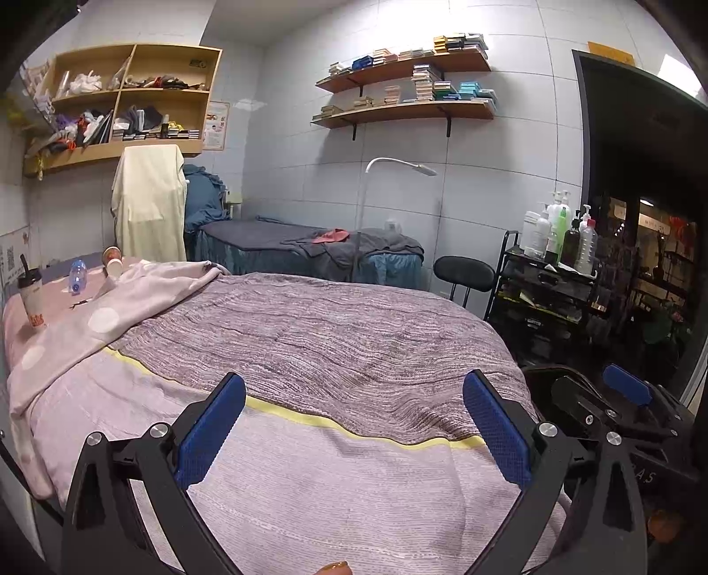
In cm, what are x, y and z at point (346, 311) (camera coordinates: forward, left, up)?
(50.0, 1.6, -2.6)

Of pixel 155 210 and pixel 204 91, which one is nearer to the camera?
pixel 155 210

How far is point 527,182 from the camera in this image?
101.5 centimetres

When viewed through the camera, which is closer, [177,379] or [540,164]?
[177,379]

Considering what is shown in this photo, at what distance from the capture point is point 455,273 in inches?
46.28

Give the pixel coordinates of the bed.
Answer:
(310, 336)

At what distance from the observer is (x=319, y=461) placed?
0.191 m

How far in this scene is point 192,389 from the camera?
0.249m

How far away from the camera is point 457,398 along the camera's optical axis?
28.1 centimetres

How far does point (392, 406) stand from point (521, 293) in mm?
667

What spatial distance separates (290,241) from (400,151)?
2.896 feet

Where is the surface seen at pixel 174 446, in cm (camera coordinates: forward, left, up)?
(5.9, 5.4, -4.5)

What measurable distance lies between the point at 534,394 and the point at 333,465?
469mm

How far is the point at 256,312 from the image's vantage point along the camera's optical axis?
498mm

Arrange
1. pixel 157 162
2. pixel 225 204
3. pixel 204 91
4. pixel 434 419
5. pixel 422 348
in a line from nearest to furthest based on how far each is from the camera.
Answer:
pixel 434 419, pixel 422 348, pixel 157 162, pixel 204 91, pixel 225 204

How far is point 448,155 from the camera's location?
125.0 cm

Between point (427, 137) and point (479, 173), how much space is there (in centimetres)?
37.5

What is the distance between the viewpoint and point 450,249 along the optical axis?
4.495 feet
